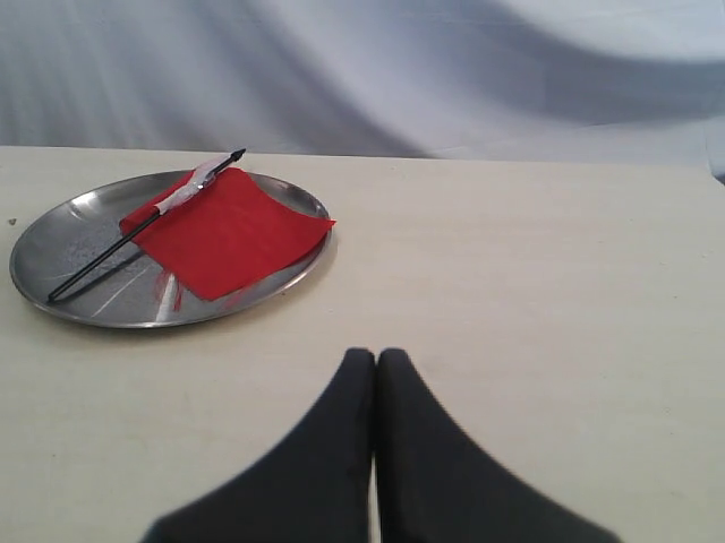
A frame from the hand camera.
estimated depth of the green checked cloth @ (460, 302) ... Not in frame.
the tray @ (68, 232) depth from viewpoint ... 50.3 centimetres.
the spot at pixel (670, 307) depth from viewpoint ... 44.2 centimetres.
